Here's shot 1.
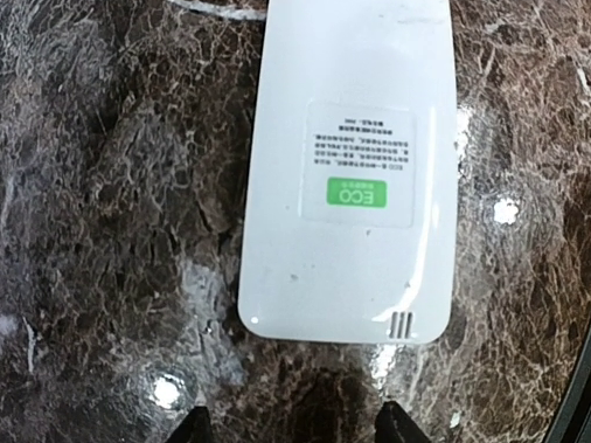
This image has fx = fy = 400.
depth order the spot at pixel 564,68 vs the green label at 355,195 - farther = the spot at pixel 564,68
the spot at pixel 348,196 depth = 97 mm
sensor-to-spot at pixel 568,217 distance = 117 mm
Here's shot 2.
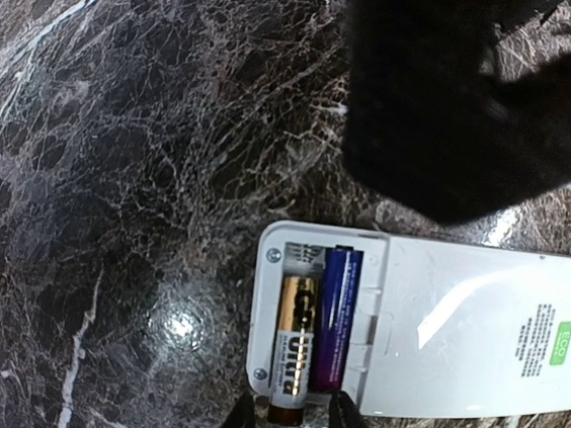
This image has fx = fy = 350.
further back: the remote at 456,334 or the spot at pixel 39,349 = the spot at pixel 39,349
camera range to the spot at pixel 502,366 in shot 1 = 113 mm
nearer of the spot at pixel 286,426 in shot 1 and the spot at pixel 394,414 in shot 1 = the spot at pixel 394,414 in shot 1
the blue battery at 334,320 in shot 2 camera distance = 89 mm
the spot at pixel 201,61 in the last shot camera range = 113 mm
